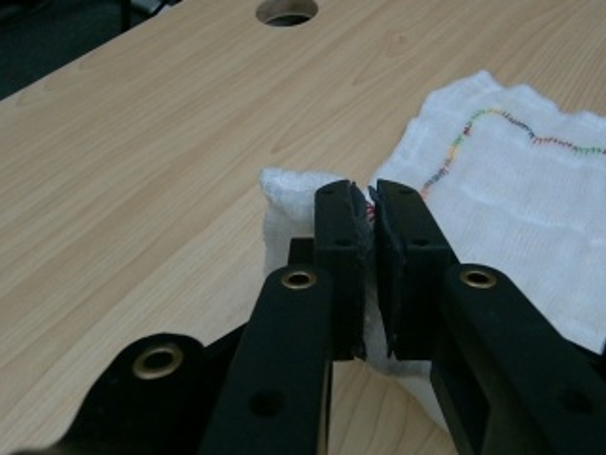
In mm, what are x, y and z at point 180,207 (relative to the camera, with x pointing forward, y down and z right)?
(220, -10, -63)

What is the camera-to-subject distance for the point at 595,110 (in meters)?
0.231

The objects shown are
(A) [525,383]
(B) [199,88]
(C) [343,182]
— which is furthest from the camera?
(B) [199,88]

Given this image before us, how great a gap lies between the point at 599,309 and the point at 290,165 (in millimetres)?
161

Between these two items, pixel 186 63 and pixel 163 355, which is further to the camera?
pixel 186 63

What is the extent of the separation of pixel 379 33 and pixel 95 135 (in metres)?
0.205

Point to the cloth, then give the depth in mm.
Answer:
(578, 218), 184 mm

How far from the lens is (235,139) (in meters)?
0.246

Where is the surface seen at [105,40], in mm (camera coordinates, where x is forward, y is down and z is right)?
(1568, -688, -726)

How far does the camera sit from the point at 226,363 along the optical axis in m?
0.070

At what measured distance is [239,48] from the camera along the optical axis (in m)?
0.302

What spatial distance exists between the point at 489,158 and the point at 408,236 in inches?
6.24

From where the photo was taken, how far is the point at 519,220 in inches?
7.37

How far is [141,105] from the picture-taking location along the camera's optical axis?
0.273 meters

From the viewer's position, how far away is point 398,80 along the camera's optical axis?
10.39 inches

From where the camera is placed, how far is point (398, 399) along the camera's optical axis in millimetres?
154

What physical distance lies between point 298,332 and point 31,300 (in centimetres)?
18.3

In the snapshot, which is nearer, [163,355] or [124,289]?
[163,355]
